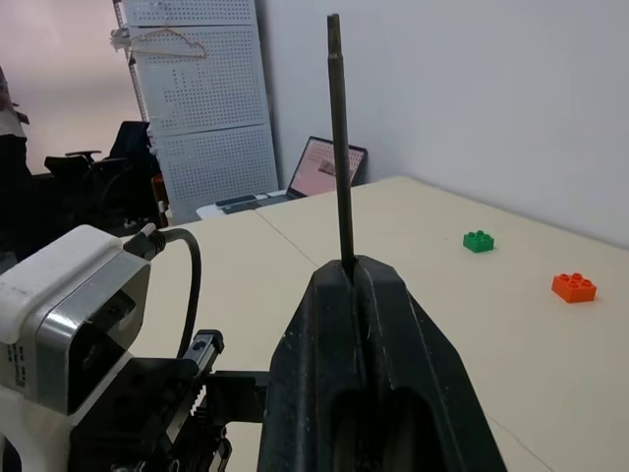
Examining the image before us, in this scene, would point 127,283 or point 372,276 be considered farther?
point 127,283

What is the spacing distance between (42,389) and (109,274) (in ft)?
0.118

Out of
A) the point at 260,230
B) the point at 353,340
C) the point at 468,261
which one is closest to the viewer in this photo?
the point at 353,340

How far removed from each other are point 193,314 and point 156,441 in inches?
3.77

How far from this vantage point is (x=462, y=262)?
1.747 feet

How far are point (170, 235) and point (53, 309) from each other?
0.075 m

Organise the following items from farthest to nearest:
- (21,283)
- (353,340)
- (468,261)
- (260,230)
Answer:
(260,230)
(468,261)
(21,283)
(353,340)

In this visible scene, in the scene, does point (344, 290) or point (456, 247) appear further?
point (456, 247)

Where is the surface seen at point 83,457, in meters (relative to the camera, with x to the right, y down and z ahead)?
(-0.073, 0.072, 0.124)

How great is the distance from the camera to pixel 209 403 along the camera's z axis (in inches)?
6.45

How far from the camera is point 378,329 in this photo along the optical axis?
6.6 centimetres

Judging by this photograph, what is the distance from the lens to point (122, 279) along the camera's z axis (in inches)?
4.71

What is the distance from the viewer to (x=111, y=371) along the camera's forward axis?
0.136 m

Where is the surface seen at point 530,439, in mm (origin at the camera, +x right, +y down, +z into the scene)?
(165, 151, 285)

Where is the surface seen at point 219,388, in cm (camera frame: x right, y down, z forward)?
(-3.8, 6.4, 16.2)

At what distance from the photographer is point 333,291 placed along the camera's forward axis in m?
0.076

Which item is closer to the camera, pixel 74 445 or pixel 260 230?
pixel 74 445

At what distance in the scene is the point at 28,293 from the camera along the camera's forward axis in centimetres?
10.1

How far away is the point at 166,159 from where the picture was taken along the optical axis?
1512 millimetres

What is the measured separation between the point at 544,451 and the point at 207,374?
0.848 feet

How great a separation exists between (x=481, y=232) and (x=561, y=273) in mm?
119

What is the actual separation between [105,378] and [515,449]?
0.931ft

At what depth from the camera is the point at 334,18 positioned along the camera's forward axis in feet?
0.278
